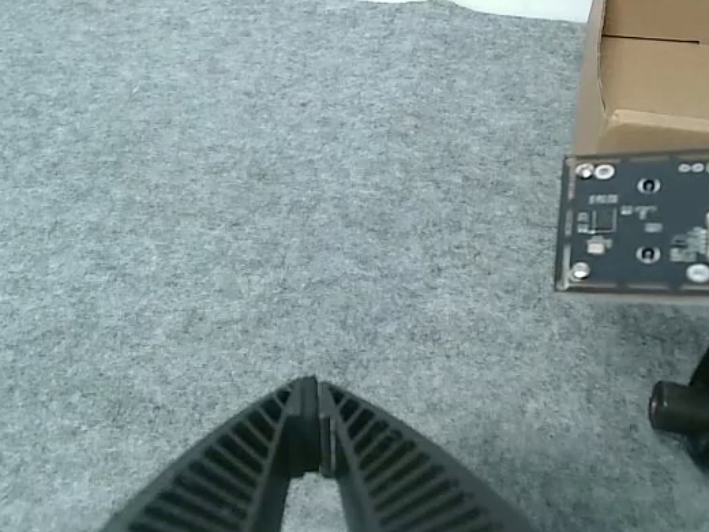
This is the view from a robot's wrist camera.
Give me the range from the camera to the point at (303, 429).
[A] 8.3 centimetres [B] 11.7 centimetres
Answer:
B
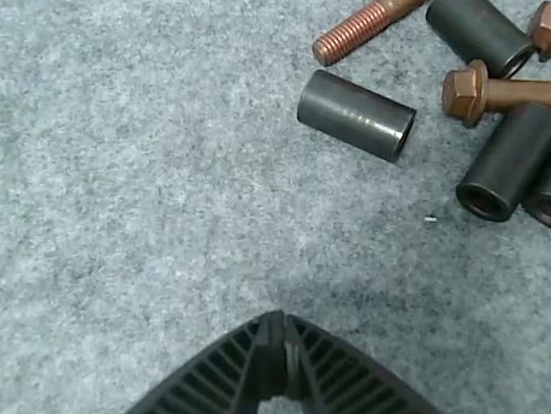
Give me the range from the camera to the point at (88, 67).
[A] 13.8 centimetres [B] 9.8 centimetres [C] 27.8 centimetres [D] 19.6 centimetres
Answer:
D
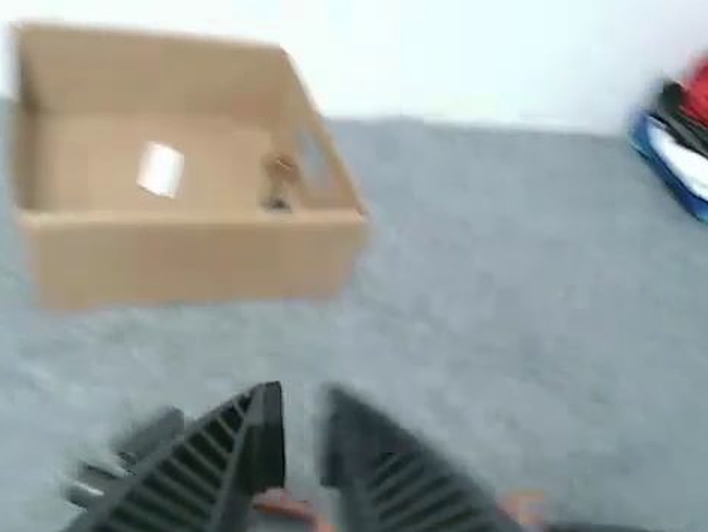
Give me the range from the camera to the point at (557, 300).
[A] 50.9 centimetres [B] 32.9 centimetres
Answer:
A
